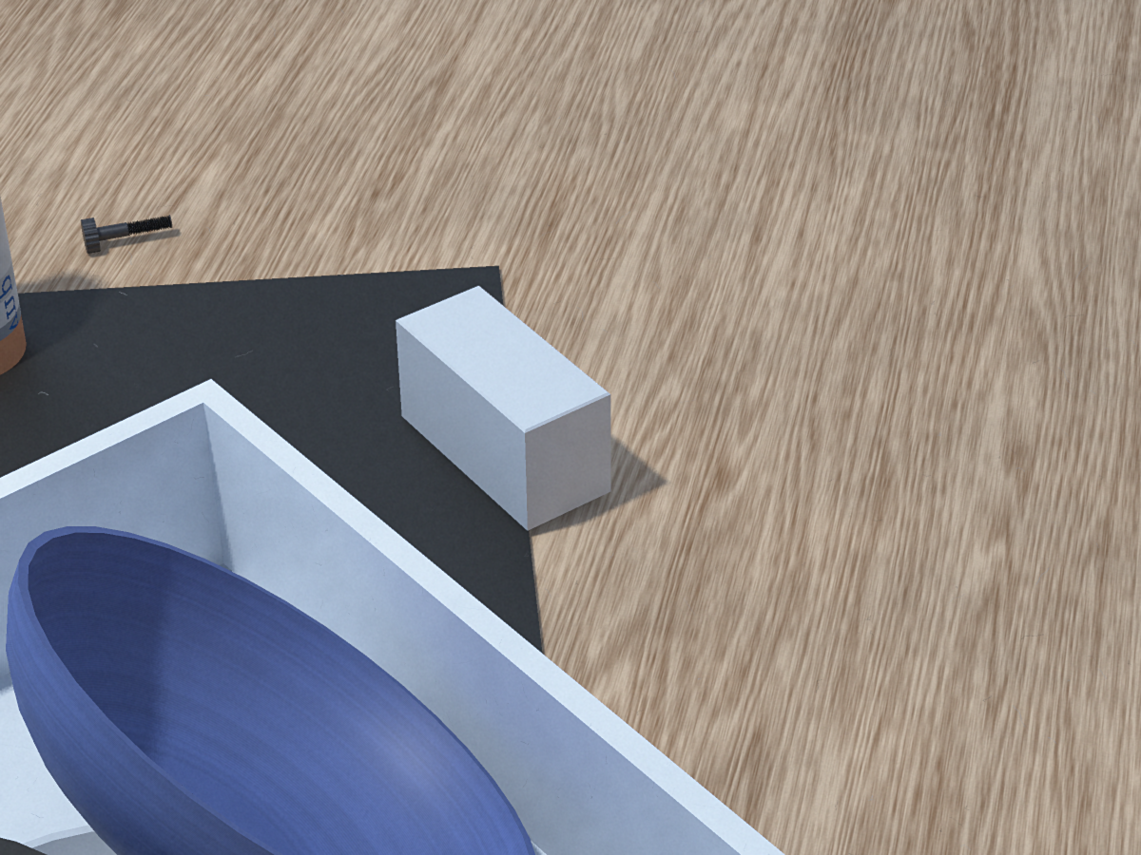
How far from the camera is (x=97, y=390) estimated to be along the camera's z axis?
3.280 feet

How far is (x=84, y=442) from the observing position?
0.854m

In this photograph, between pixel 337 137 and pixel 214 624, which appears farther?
pixel 337 137

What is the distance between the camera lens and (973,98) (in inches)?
45.98

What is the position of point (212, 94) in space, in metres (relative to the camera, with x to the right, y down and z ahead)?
(-0.163, -0.152, 1.178)

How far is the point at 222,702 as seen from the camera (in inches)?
31.11

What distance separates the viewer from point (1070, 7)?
4.043 ft

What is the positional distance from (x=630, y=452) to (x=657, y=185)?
0.184m

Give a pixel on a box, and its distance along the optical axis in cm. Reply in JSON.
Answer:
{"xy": [505, 407], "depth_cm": 91.3}

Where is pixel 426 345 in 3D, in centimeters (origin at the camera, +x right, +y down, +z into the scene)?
(-5.3, -3.0, 94.3)

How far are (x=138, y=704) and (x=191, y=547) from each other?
0.455 feet

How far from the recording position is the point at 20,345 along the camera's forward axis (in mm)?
1014

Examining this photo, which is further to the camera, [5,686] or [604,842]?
[5,686]

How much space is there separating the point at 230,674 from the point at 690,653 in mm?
171

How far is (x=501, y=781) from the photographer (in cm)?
80.9

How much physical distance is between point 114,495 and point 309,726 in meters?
0.119

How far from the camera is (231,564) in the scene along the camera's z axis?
0.910m

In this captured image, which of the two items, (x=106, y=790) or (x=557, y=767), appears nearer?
(x=106, y=790)
